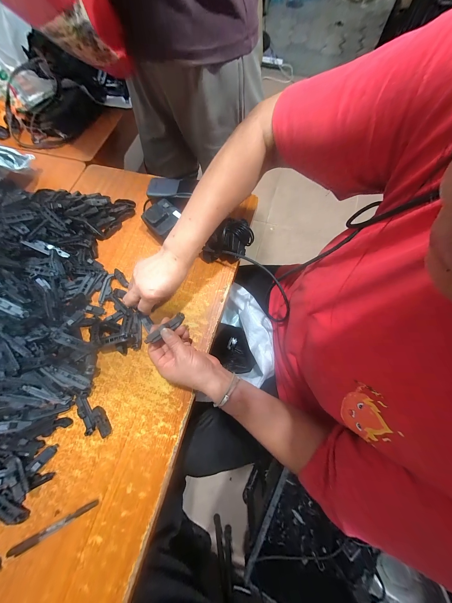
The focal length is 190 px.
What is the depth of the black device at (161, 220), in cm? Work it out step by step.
Endpoints: (172, 204), (149, 230)
Physical span ≈ 8.0 cm
Span in the image = √((172 - 149)² + (230 - 204)²) = 35 px
Distance = focal length · physical span / span in the image = 190 · 8.0 / 35 = 43.4 cm
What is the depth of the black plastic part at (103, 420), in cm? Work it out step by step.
Endpoints: (95, 406), (107, 436)
Physical span ≈ 5.7 cm
Span in the image = √((107 - 95)² + (436 - 406)²) = 32 px
Distance = focal length · physical span / span in the image = 190 · 5.7 / 32 = 33.8 cm
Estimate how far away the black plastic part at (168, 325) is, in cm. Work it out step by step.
Endpoints: (144, 342), (184, 316)
Physical span ≈ 8.2 cm
Span in the image = √((184 - 144)² + (342 - 316)²) = 48 px
Distance = focal length · physical span / span in the image = 190 · 8.2 / 48 = 32.5 cm
